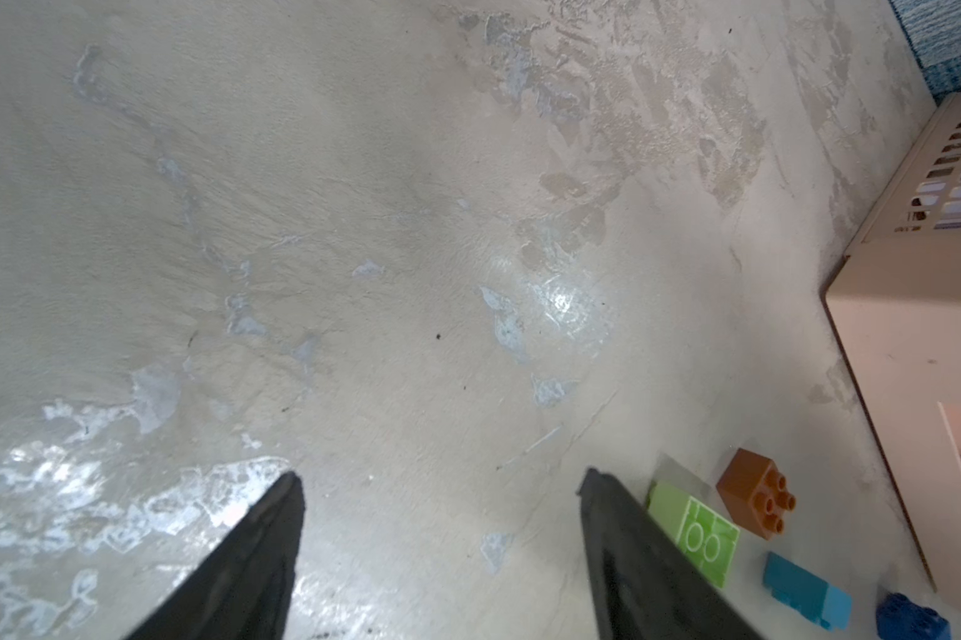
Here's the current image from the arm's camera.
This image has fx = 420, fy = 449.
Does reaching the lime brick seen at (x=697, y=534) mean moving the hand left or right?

Right

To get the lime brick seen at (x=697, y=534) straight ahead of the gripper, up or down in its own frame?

Down

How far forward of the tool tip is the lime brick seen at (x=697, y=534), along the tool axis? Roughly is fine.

7 centimetres

